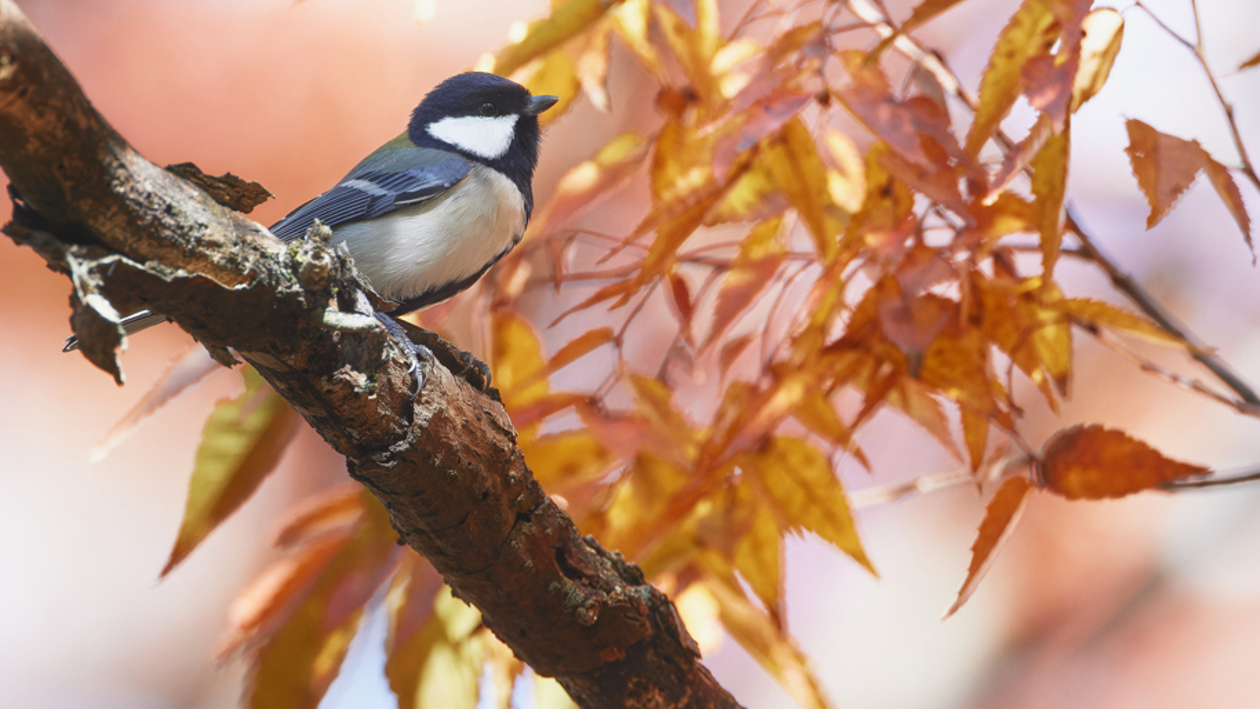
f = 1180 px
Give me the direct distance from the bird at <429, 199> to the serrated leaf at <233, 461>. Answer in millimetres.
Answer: 91mm or so.
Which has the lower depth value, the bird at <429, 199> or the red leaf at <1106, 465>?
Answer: It looks like the red leaf is nearer.
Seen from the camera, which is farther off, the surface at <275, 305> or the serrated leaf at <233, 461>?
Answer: The serrated leaf at <233, 461> is more distant.
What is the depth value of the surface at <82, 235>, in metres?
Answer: The surface at <82, 235> sits about 0.170m away.
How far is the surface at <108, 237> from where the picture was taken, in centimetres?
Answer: It's about 17.1cm away.
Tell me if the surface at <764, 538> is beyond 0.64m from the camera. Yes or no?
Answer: no
